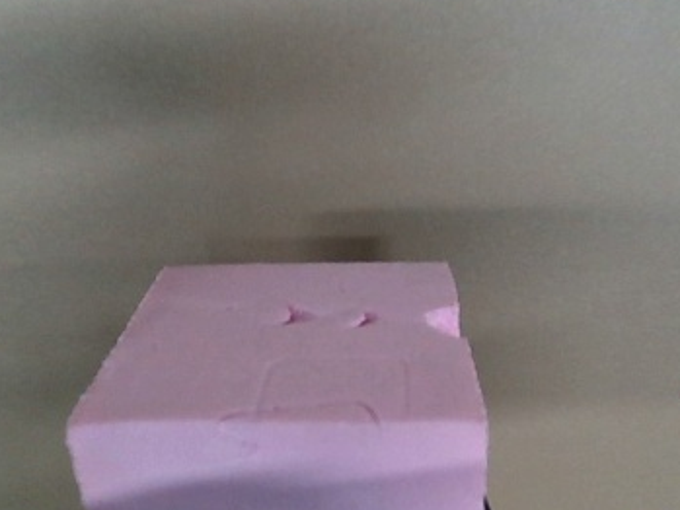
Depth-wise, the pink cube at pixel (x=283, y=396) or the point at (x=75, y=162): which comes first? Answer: The pink cube at pixel (x=283, y=396), it seems.
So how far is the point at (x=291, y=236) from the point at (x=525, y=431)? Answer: That's roughly 9.0 cm.
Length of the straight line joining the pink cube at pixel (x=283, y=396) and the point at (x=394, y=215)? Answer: About 9.1 cm.
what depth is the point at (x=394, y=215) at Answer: Close to 19.6 cm.
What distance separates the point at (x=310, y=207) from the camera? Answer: I'd say 19.6 cm.
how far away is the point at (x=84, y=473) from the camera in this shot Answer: Roughly 11.1 cm.
